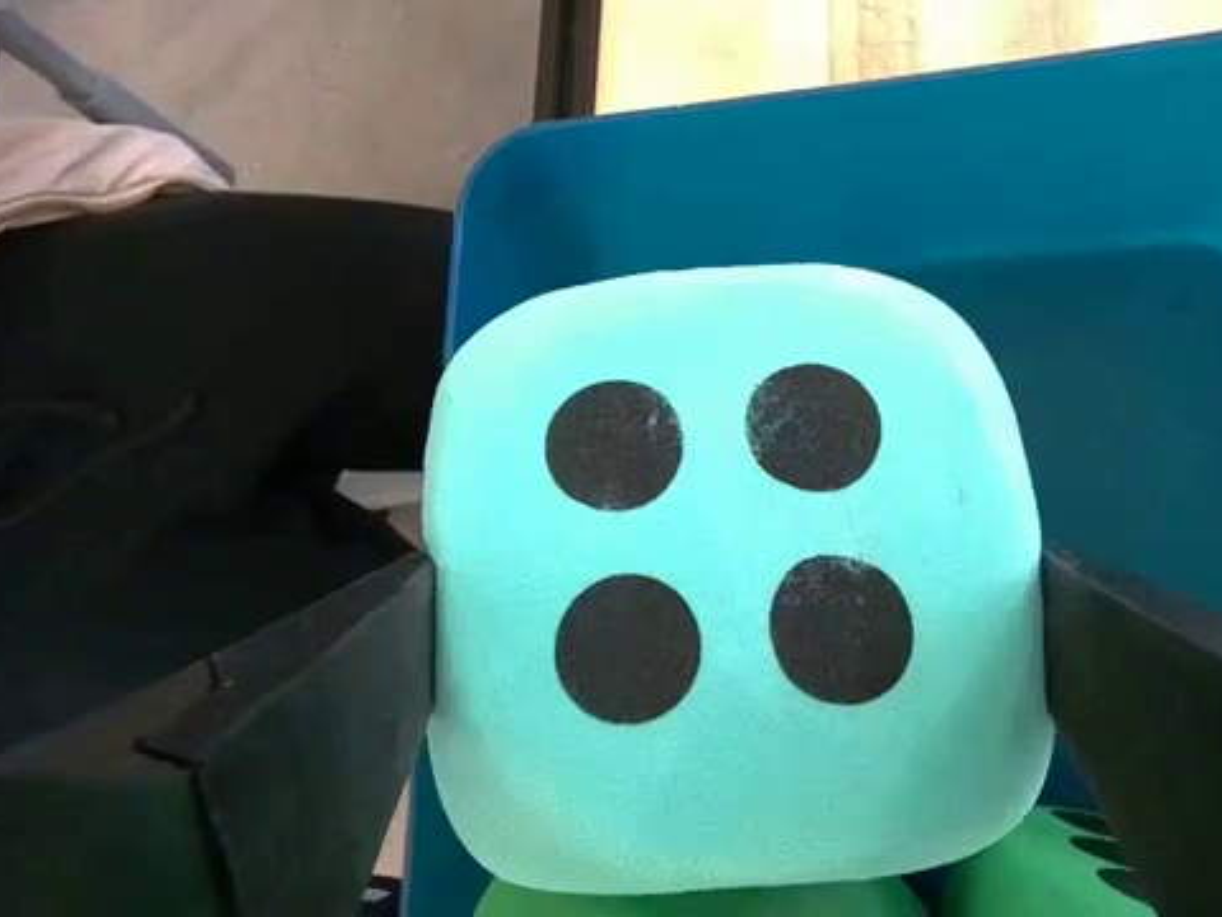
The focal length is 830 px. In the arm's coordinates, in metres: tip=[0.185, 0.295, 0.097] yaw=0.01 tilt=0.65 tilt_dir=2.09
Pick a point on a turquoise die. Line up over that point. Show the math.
Turquoise die: pixel (737, 599)
Going straight down, the gripper lands at: (752, 594)
Gap right in the image ≈ 0.001 m
Gap up in the image ≈ -0.001 m
Image right, in the arm's axes = (cos(yaw), sin(yaw)) = (cos(0.01), sin(0.01)) = (1.000, 0.010)
Image up, in the arm's axes = (-sin(yaw), cos(yaw)) = (-0.010, 1.000)
Move = gap right × image right + gap up × image up = 0.001 × (1.000, 0.010) + (-0.001) × (-0.010, 1.000) = (0.001, -0.001) m
Goal = tip + move = (0.185, 0.295) + (0.001, -0.001) = (0.186, 0.294) m
Distance to move = √(0.001² + (-0.001)²) = 0.001 m
Lined up to begin with (within 0.02 m)? 0.001 < 0.02, so yes
